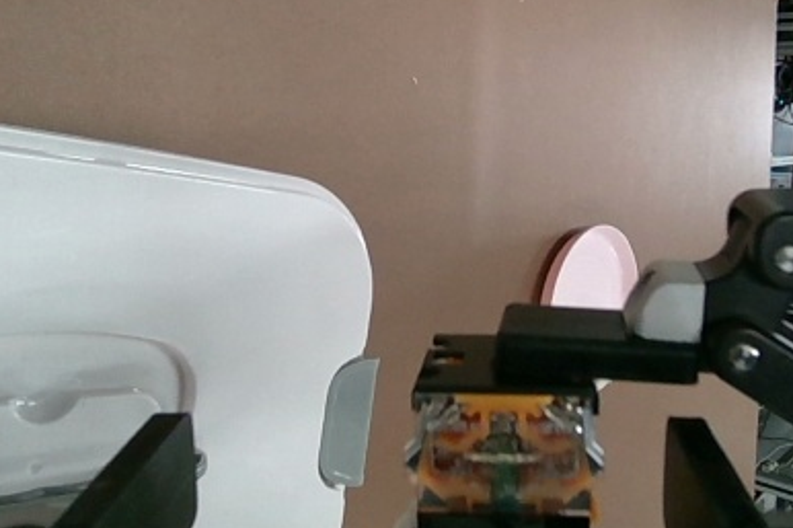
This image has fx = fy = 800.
- the switch at pixel column 502, row 477 depth value: 18.2 cm
- finger alignment to the switch at pixel column 502, row 477: right 1.6 cm, down 1.2 cm
